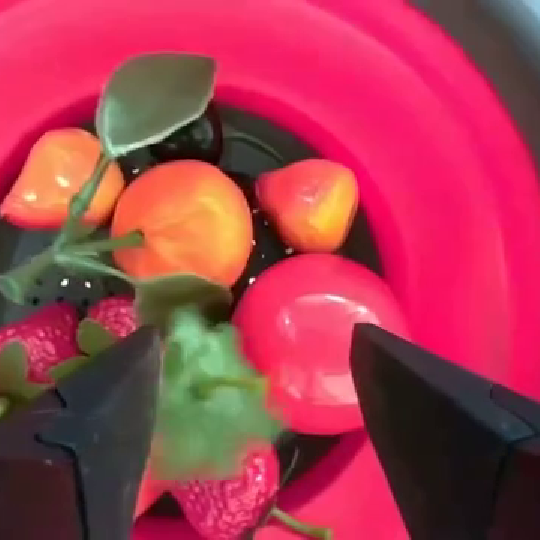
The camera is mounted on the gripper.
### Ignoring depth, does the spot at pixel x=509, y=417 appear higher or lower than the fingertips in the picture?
lower

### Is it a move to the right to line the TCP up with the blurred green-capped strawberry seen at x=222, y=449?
no

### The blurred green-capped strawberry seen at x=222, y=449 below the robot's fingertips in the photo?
yes

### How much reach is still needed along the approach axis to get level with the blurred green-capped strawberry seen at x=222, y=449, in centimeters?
0.9 centimeters

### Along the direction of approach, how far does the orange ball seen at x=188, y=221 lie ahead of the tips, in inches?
1.3 inches

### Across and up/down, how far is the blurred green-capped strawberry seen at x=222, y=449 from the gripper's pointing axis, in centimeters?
left by 1.0 centimeters / down by 3.5 centimeters

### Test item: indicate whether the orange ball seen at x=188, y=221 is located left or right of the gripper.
left

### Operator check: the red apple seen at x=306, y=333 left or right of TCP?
right

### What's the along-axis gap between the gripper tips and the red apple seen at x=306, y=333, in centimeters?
2.6 centimeters

